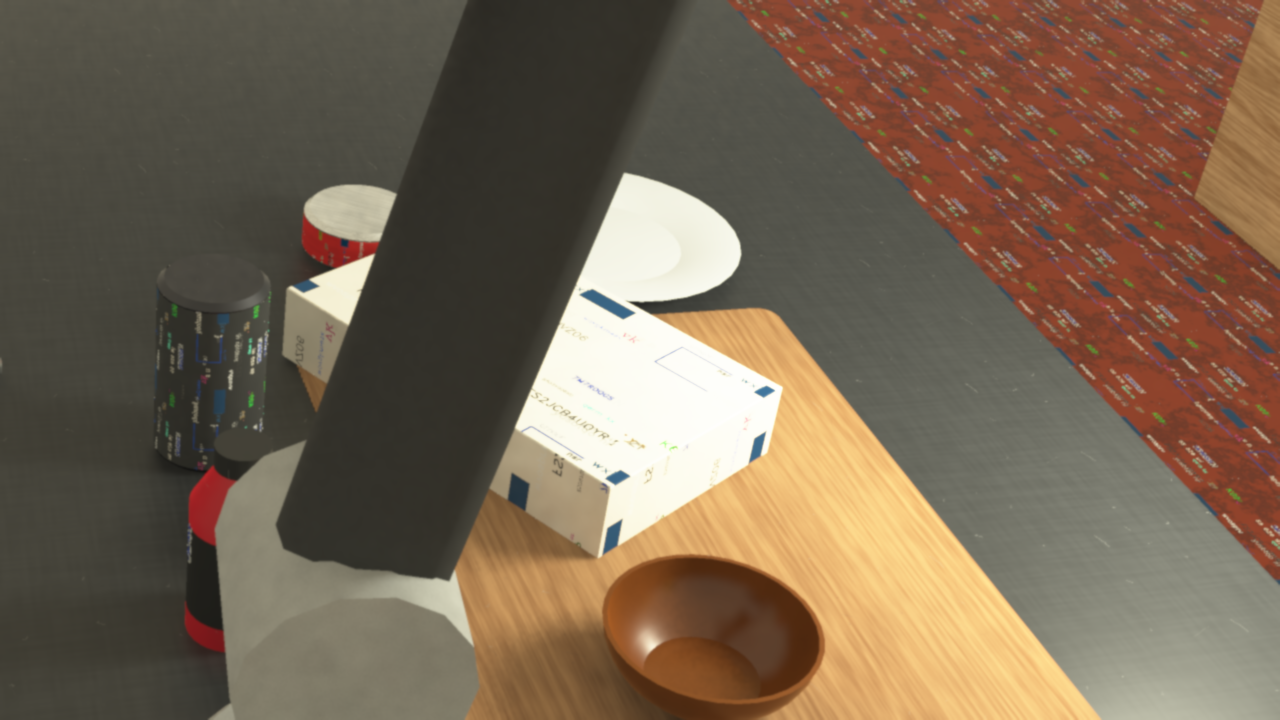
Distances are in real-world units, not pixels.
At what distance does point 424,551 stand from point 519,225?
160mm

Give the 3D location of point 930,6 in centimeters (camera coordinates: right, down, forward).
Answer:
(67.9, -82.6, 428.0)

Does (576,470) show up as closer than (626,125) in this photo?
No

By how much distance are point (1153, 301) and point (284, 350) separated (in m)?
2.238

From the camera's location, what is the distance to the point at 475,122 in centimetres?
68.5

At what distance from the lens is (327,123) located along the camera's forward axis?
156.6cm

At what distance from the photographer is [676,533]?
1148 millimetres

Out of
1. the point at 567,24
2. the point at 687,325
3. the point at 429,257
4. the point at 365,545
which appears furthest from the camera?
the point at 687,325

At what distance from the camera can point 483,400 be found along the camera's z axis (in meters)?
0.740

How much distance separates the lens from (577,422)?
1.138 m

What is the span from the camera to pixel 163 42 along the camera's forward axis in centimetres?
165.4

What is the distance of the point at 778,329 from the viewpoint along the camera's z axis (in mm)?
1386

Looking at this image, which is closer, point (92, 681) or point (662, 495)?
point (92, 681)

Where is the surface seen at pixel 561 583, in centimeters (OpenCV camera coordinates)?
(-4.7, 13.3, 108.9)

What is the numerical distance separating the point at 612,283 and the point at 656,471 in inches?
11.63

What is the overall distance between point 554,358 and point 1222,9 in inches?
150.94

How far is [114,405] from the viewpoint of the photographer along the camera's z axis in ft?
3.845
